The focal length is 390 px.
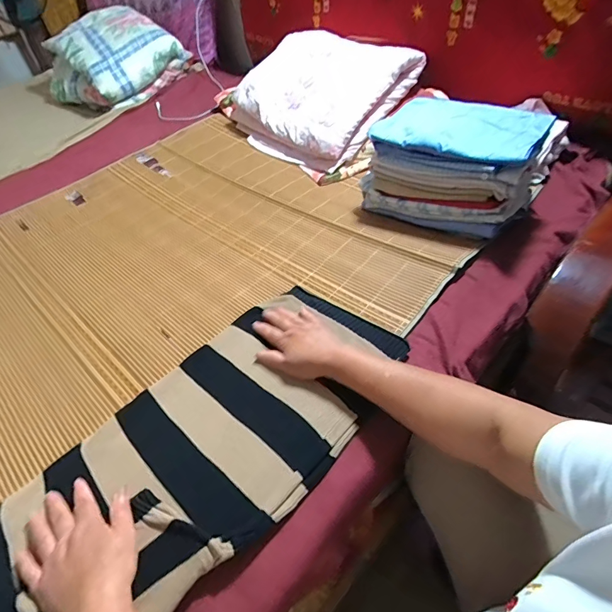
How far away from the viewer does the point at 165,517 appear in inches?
17.51

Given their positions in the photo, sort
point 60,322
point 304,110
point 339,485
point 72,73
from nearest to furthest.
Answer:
point 339,485
point 60,322
point 304,110
point 72,73

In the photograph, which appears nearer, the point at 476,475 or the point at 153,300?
the point at 476,475

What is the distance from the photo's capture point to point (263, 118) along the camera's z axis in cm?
111.5

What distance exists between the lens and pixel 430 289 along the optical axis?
659 millimetres

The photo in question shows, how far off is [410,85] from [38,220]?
100.9cm

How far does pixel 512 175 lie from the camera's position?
63.2 centimetres

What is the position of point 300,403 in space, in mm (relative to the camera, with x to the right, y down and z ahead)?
(-8, 135, 545)

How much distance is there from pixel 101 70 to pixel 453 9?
112.6 centimetres

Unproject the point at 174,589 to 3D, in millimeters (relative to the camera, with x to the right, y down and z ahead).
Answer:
(-133, 285, 395)

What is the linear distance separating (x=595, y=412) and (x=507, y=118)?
19.99 inches

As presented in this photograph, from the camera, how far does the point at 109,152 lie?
48.26 inches

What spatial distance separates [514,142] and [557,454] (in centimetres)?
54.5

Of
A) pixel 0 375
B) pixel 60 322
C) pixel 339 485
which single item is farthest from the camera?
pixel 60 322

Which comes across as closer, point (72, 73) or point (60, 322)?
point (60, 322)

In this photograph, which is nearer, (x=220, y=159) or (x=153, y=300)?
(x=153, y=300)

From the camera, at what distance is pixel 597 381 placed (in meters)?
0.646

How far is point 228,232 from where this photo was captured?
88.5 cm

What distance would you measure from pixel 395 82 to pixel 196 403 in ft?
3.059

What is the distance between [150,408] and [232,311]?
0.212 metres

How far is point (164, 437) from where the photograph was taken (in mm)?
529

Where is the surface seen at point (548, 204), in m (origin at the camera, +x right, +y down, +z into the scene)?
(0.534, -0.222, 0.866)

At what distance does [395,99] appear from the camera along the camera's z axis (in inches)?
40.41
